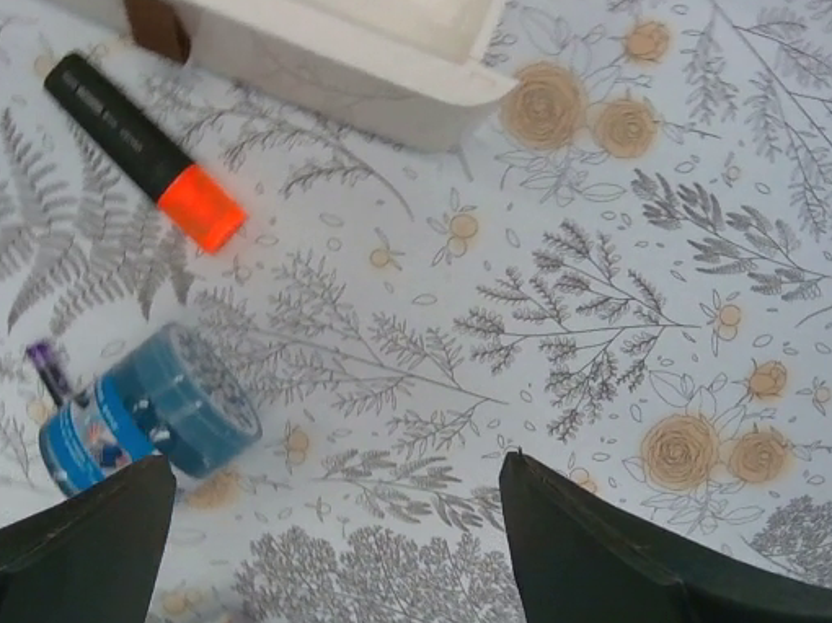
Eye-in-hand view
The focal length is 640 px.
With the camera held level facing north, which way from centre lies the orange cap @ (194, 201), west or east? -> west
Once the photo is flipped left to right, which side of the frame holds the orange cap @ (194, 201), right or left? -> right
